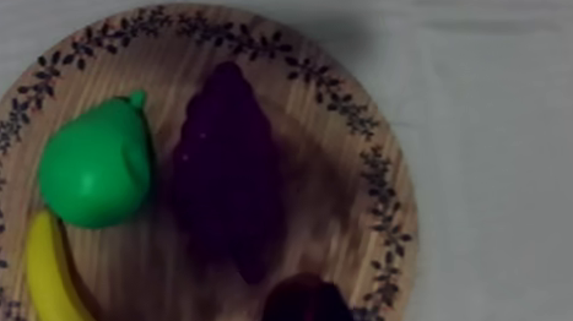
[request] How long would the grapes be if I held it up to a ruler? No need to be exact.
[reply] Roughly 11 centimeters at its longest.
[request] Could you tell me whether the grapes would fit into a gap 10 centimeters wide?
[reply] Yes.
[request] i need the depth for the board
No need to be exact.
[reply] Its depth is about 32 centimeters.
